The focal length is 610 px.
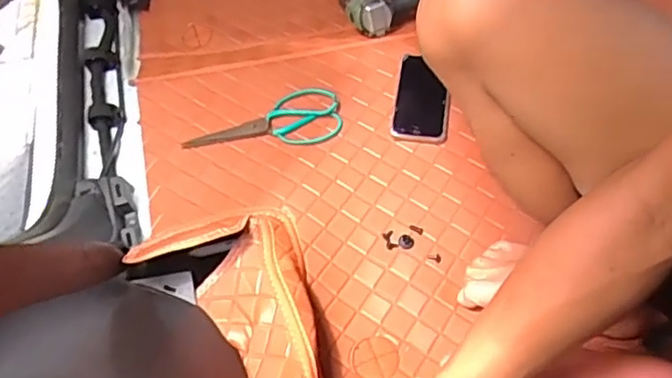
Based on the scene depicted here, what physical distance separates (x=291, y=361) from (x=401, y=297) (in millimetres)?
167

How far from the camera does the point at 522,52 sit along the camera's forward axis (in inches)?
16.34

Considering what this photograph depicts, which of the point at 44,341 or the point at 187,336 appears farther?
the point at 187,336

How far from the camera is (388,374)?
69.2 centimetres

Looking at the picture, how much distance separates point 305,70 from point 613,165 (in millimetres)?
541

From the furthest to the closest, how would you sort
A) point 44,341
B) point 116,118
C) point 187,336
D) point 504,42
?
point 116,118, point 187,336, point 44,341, point 504,42

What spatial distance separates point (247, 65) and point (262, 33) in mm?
171

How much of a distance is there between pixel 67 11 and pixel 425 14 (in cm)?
77.4

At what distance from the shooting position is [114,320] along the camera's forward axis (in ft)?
1.994

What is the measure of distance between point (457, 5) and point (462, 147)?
430 millimetres

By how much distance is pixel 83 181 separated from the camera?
2.865 feet

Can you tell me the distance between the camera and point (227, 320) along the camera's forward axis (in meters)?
0.702

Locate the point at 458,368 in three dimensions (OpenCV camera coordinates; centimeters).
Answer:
(9.6, 13.9, 47.1)

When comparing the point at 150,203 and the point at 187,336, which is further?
the point at 150,203

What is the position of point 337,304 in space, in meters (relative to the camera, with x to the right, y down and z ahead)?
(0.004, 0.138, 0.737)

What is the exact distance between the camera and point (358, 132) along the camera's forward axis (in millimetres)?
852

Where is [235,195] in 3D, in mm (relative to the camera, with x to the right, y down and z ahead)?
(-131, 7, 815)

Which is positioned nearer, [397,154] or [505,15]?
[505,15]

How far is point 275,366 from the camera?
641 mm

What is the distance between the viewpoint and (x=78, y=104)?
0.944 metres

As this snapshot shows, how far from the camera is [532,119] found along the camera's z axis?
0.449 m

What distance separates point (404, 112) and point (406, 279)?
0.785 feet

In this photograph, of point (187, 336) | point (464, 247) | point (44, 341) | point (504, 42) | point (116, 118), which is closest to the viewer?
point (504, 42)
